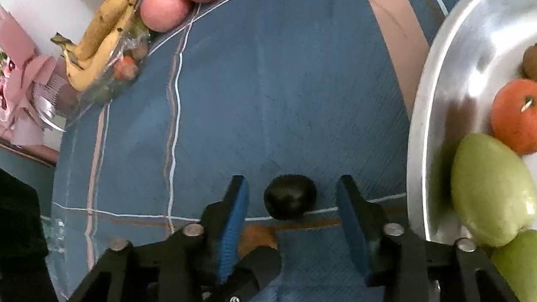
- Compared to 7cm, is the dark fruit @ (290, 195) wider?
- No
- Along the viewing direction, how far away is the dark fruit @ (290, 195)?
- 12.6cm
